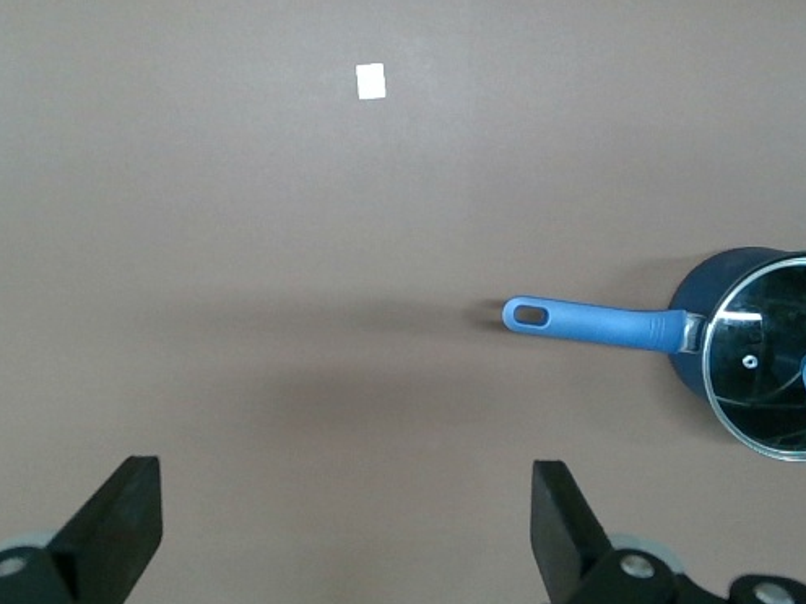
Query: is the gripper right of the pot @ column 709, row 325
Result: no
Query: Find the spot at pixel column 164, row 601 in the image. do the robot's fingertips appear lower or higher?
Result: higher
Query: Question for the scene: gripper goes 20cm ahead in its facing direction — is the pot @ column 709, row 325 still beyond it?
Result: yes
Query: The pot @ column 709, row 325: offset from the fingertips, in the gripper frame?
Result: 27.5cm right; 4.4cm down; 35.1cm forward
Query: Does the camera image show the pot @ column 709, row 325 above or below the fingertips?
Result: above
